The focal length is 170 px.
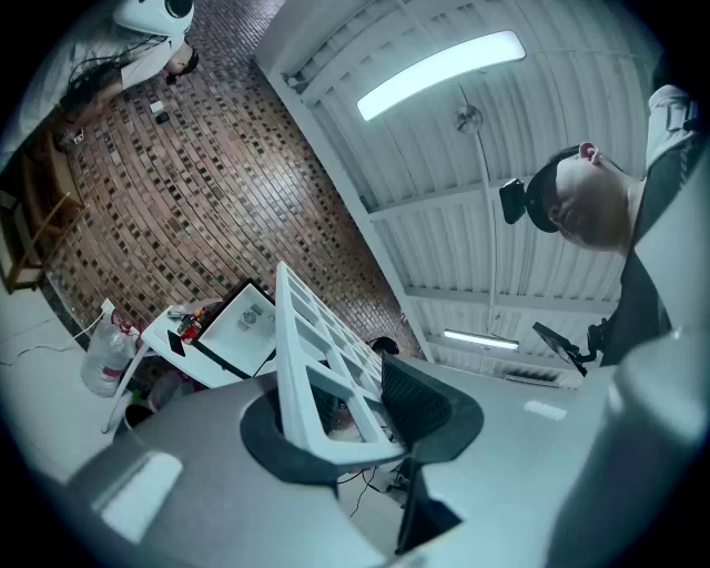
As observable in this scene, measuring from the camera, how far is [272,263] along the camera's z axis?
1.24 metres

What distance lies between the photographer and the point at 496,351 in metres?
2.92

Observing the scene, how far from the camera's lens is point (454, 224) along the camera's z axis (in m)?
1.74

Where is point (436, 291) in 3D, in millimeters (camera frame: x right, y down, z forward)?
(1356, 186, 2701)

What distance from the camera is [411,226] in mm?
2096

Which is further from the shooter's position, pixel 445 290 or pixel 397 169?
pixel 445 290

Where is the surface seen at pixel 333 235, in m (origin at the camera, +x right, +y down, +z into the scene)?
(-0.241, -0.455, 1.663)

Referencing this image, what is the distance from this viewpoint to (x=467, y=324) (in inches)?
115.37

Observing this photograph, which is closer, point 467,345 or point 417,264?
point 417,264

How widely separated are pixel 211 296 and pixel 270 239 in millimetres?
605

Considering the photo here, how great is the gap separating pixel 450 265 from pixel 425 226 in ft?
2.29

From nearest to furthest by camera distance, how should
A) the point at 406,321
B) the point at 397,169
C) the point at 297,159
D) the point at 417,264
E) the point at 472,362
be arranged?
the point at 297,159, the point at 397,169, the point at 417,264, the point at 406,321, the point at 472,362

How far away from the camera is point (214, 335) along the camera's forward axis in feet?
2.74

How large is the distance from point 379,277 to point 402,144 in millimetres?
1610

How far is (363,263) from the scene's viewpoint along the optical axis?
2.02 meters

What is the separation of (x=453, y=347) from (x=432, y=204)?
140.39 inches

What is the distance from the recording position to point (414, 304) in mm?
3357

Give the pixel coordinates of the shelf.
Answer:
(316, 344)
